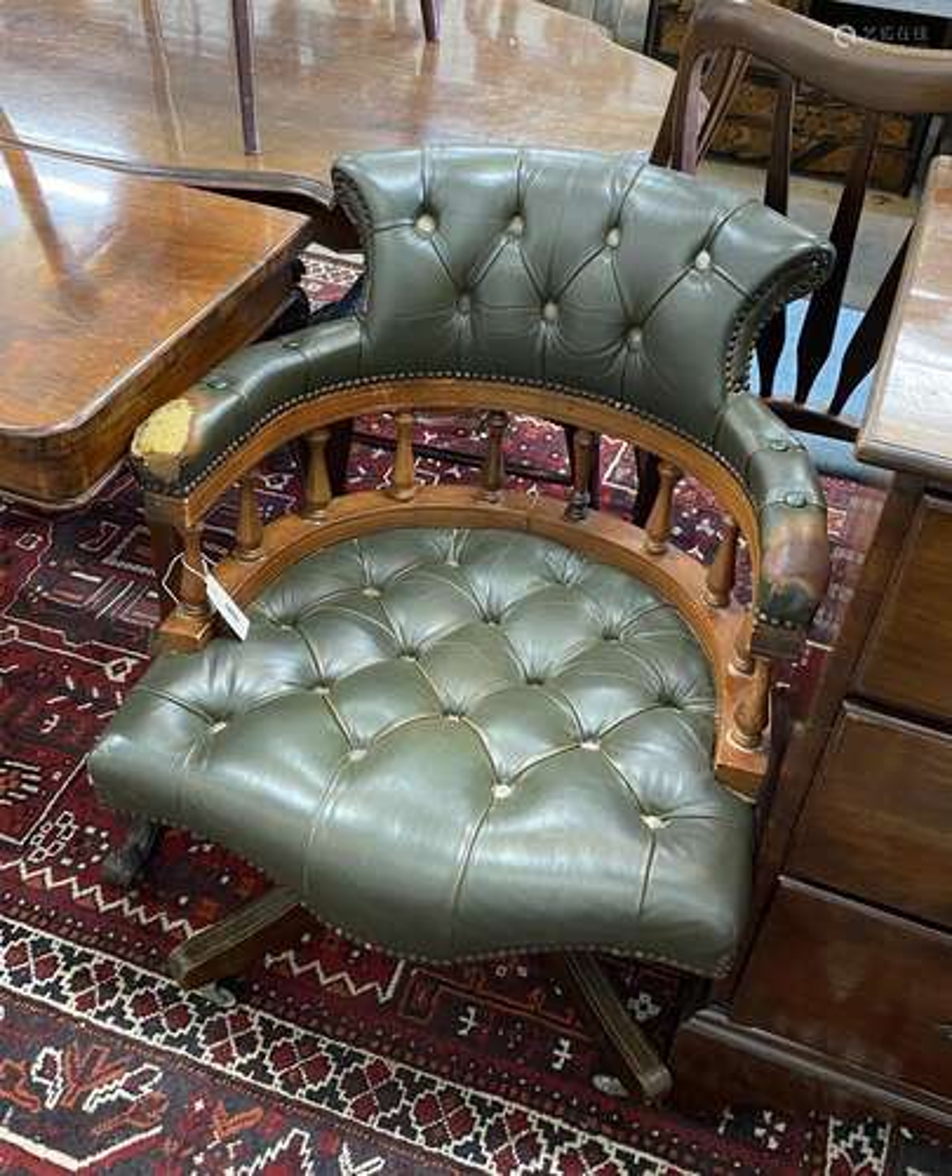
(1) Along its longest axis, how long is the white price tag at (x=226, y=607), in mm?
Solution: about 65 mm
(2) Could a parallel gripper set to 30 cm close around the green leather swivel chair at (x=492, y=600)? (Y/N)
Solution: N
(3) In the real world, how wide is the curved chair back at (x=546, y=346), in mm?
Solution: about 577 mm
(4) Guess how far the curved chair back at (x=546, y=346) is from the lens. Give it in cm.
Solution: about 155.7 cm
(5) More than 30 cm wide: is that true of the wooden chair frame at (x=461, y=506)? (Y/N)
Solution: Y
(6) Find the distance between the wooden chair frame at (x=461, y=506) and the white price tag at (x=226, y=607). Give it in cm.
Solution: about 27.6 cm
